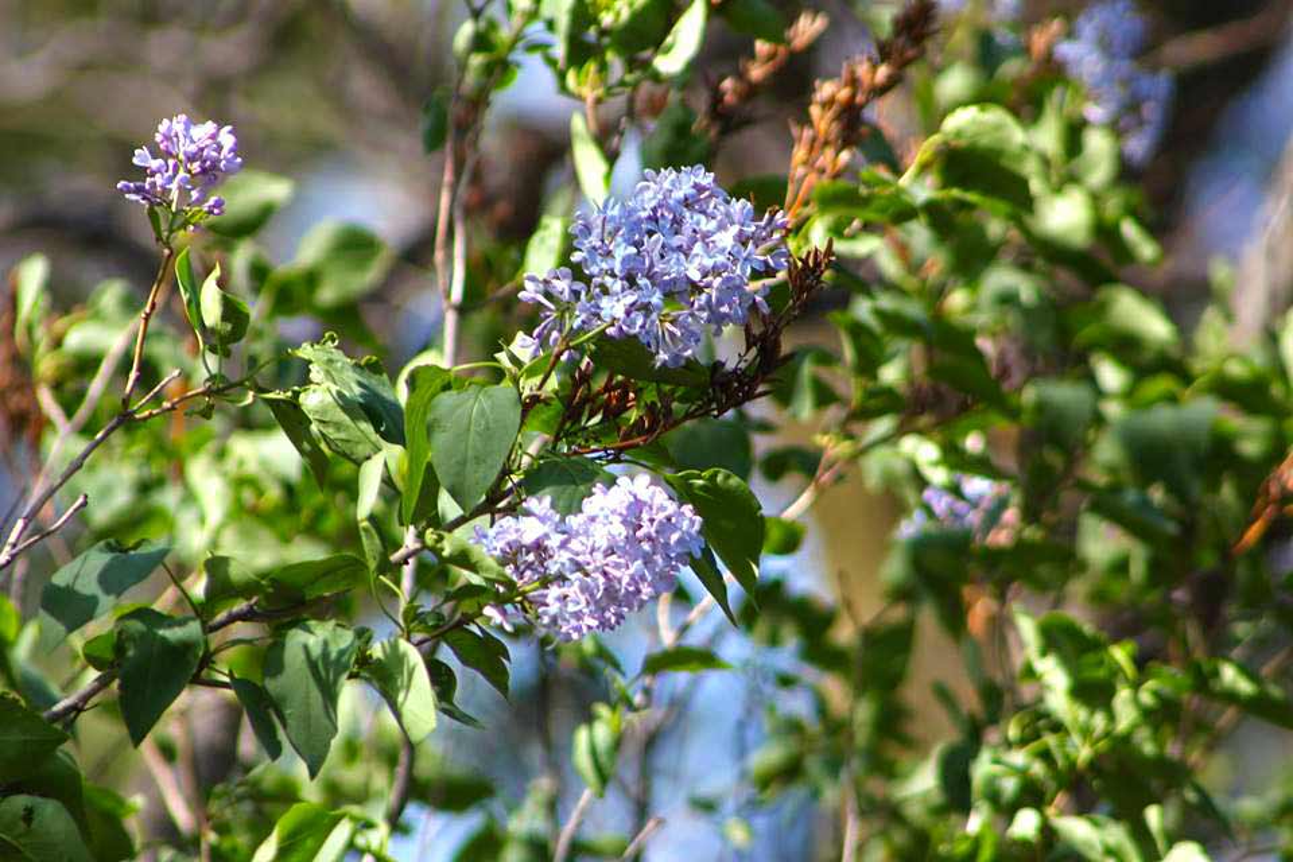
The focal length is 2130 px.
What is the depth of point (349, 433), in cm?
86.5
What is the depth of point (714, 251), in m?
0.82
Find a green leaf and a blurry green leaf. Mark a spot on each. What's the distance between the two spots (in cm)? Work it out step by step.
Green leaf: at (419, 431), depth ≈ 83.6 cm
Blurry green leaf: at (310, 683), depth ≈ 84.2 cm
Difference in the image plane ≈ 10.9 cm
Depth difference = 84.2 - 83.6 = 0.6 cm
Straight-line distance = √(difference in the image plane² + depth difference²) = √(10.9² + 0.6²) = 10.9 cm
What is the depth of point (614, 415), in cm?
87.0
